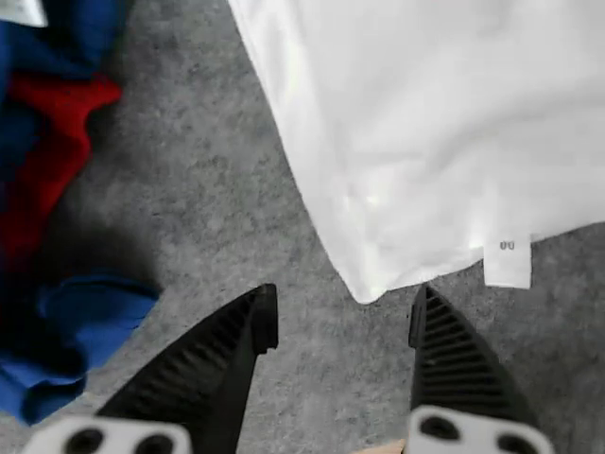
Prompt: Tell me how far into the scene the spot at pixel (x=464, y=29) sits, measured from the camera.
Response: Roughly 13.5 centimetres.

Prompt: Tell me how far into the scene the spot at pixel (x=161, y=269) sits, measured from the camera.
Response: Roughly 17.3 centimetres.

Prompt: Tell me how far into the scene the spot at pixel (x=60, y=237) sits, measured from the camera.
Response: Roughly 17.1 centimetres.

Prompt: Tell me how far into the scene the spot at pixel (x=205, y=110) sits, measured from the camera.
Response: Roughly 15.0 centimetres.

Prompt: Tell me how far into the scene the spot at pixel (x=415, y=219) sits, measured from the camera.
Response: Roughly 15.9 centimetres.

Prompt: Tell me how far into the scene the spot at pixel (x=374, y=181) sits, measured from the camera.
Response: Roughly 15.5 centimetres.

